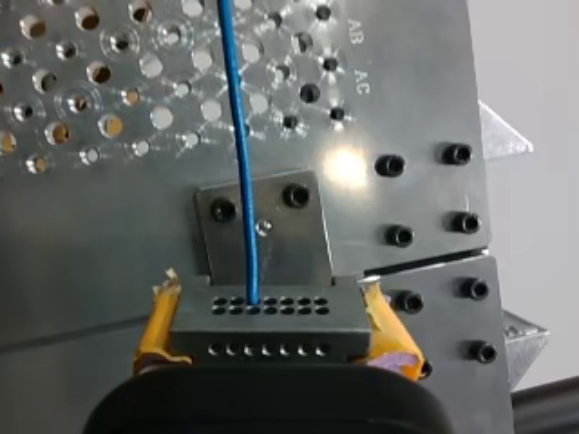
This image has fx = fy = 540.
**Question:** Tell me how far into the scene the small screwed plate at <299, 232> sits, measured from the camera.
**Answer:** About 22.2 centimeters.

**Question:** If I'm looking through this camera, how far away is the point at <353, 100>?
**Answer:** About 22.7 centimeters.

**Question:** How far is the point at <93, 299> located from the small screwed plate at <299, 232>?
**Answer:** About 8.7 centimeters.

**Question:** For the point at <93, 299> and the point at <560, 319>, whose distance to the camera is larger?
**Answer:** The point at <560, 319>.

